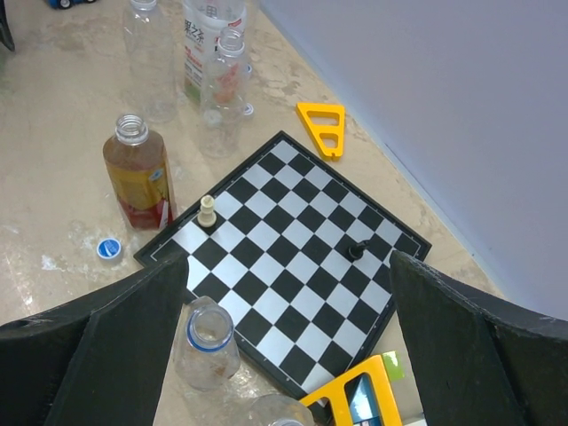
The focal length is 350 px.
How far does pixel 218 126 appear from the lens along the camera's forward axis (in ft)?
1.644

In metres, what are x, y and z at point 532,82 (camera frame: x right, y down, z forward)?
(0.315, -0.177, 0.448)

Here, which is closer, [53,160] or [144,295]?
[144,295]

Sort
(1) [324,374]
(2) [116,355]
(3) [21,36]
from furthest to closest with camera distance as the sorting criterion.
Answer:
(3) [21,36] → (1) [324,374] → (2) [116,355]

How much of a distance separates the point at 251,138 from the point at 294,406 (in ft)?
1.429

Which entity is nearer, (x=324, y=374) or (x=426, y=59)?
(x=324, y=374)

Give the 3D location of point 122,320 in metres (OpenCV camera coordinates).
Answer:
(-0.045, 0.027, 0.093)

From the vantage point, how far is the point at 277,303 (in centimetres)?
45.8

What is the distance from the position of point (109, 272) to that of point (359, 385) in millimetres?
344

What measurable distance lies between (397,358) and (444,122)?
0.383 metres

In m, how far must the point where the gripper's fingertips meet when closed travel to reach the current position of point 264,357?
0.314

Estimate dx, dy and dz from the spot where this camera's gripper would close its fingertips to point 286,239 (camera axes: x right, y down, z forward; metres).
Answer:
(-0.005, 0.012, 0.355)

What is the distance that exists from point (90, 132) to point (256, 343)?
407mm

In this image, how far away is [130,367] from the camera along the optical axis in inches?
3.84

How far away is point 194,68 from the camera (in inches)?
21.57

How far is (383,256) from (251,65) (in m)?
0.453

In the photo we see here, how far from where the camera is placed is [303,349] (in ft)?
1.437

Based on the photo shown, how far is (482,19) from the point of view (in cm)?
46.6

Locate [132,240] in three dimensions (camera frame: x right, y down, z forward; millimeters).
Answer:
(-215, 31, 473)

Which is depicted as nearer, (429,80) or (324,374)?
(324,374)

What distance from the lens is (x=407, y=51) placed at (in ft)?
1.875

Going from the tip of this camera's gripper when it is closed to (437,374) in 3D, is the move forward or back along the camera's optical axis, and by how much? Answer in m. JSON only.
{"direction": "back", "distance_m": 0.048}

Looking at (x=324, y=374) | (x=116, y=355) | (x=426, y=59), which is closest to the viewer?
(x=116, y=355)

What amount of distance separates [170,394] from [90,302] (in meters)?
0.369

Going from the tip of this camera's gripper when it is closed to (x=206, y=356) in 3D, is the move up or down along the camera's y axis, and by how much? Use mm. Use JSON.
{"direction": "down", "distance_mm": 76}

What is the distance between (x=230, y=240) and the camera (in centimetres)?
48.3

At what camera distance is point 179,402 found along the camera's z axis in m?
0.399
